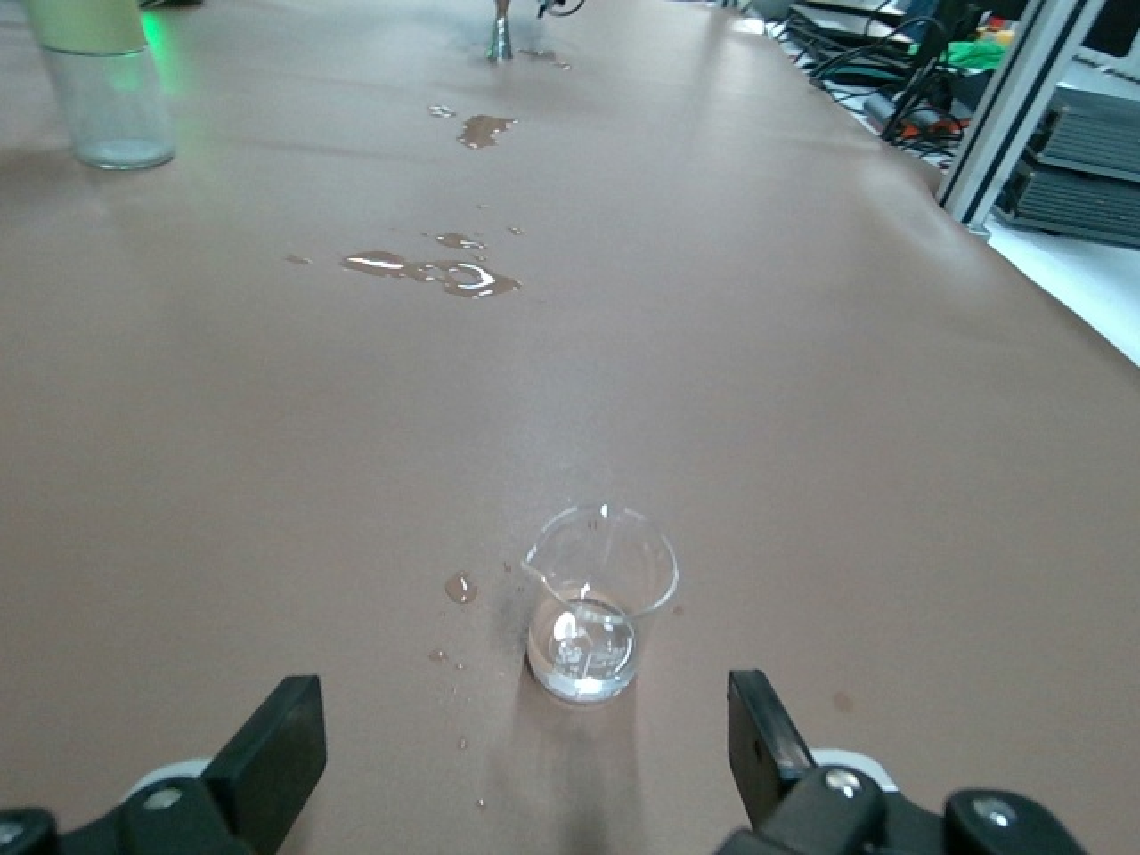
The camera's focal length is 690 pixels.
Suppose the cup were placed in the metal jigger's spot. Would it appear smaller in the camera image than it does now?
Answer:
yes
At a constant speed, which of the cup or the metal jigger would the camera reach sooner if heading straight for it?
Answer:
the cup
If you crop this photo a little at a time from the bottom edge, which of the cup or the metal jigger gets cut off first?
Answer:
the cup
